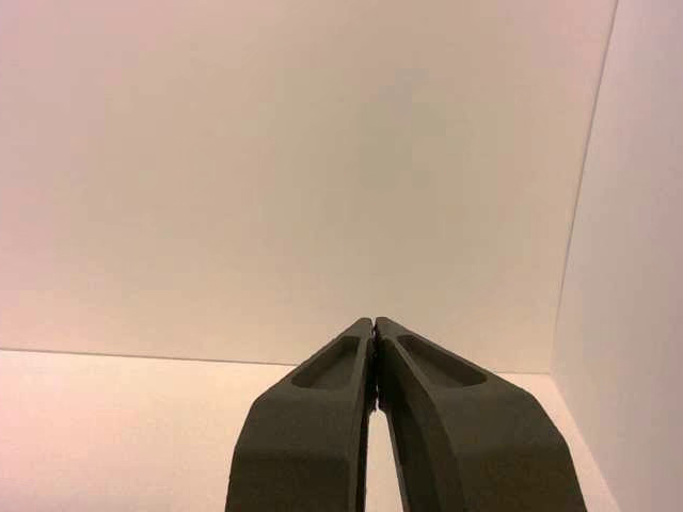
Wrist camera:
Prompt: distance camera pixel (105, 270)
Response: 71.1 cm

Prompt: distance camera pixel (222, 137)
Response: 62.2 cm

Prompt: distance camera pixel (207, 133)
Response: 62.2 cm

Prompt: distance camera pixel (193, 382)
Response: 69.1 cm

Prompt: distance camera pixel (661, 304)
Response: 45.9 cm

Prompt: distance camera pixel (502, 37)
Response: 55.3 cm

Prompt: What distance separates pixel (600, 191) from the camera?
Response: 56.6 cm

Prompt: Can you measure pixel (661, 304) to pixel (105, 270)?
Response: 74.2 cm

